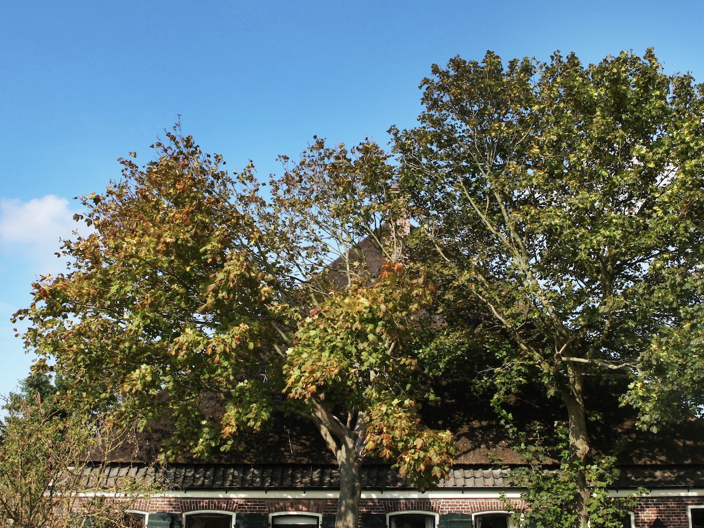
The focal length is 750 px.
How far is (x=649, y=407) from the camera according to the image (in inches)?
475

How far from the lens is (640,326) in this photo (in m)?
13.4

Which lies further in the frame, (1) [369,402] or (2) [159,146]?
(2) [159,146]

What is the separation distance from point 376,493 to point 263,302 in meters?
5.33

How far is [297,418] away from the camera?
17.7 meters

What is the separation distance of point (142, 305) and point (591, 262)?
26.3ft

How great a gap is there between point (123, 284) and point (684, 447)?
40.1 feet

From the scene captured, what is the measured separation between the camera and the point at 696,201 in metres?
13.0

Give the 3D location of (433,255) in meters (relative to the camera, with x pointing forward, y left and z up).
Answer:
(16.17, -1.77, 0.17)

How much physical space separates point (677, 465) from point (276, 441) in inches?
347

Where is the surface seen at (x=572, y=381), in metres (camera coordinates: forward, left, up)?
(14.48, -4.36, -2.33)

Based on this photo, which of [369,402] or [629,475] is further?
[629,475]

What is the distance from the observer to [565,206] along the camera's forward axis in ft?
45.6

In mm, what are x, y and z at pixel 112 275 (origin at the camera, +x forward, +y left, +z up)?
(13231, 4060, -217)

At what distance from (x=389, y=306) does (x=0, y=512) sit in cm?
638

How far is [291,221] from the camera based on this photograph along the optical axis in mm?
14980

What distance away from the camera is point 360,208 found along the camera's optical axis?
14.9 m

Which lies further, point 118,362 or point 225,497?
point 225,497

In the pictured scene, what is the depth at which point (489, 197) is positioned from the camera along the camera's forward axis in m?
15.8

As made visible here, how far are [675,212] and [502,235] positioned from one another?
333 cm

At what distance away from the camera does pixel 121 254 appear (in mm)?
12962
